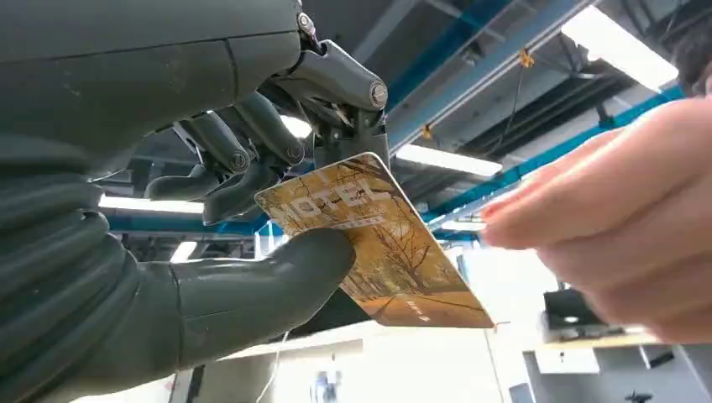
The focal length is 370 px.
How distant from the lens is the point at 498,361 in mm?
487
